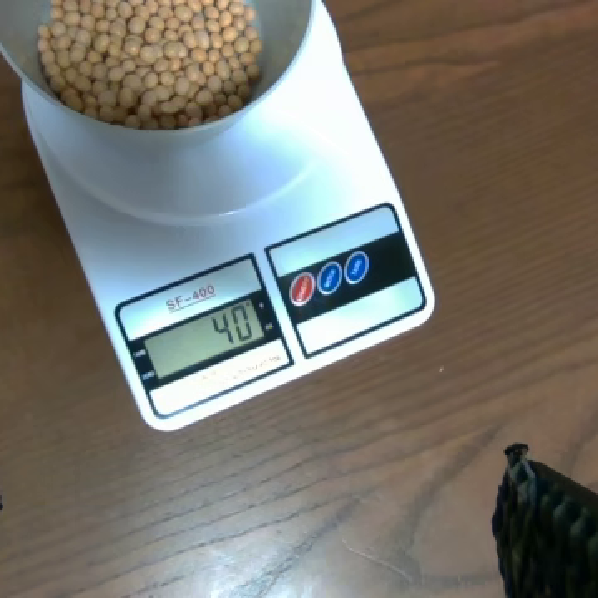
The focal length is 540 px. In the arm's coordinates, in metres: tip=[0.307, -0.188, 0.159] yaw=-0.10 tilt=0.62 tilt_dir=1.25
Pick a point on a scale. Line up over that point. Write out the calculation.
Scale: pixel (240, 230)
Going straight down, the gripper lands at: (196, 423)
Error right in the picture ≈ 0.017 m
Error up in the picture ≈ 0.087 m
Picture right, in the arm's axes = (cos(yaw), sin(yaw)) = (cos(-0.10), sin(-0.10)) = (0.995, -0.100)
Picture up, in the arm's axes = (-sin(yaw), cos(yaw)) = (0.100, 0.995)
Move = error right × picture right + error up × picture up = 0.017 × (0.995, -0.100) + 0.087 × (0.100, 0.995) = (0.026, 0.085) m
Target = tip + move = (0.307, -0.188) + (0.026, 0.085) = (0.333, -0.103) m
Length of the move = √(0.026² + 0.085²) = 0.089 m
Lined up before moving (within 0.02 m)? 0.089 ≥ 0.02, so no
